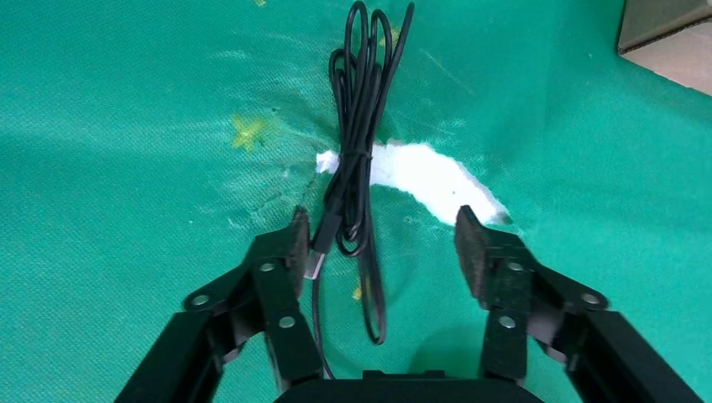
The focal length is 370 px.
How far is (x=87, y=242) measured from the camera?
0.157m

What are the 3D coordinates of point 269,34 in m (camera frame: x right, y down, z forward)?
(-0.042, -0.081, 0.173)

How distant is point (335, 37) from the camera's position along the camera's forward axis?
0.181m

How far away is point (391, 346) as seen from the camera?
0.191 meters

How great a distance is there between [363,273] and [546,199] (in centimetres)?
11.8

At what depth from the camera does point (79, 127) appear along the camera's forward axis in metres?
0.155

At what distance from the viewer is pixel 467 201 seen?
20.1 cm

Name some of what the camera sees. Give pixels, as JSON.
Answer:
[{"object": "thin bundled cable", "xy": [358, 168]}]

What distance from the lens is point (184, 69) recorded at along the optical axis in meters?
0.164

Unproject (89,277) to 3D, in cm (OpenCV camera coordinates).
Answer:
(-11.6, 3.1, 15.7)

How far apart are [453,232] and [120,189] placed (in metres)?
0.162

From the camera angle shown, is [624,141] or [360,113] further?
[624,141]

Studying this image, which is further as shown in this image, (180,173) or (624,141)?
(624,141)

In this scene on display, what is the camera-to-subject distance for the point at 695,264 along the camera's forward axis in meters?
0.246

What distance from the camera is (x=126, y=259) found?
0.526 ft

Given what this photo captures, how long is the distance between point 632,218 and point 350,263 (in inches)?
7.31

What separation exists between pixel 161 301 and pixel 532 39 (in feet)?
0.785

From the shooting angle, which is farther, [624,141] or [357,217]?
[624,141]
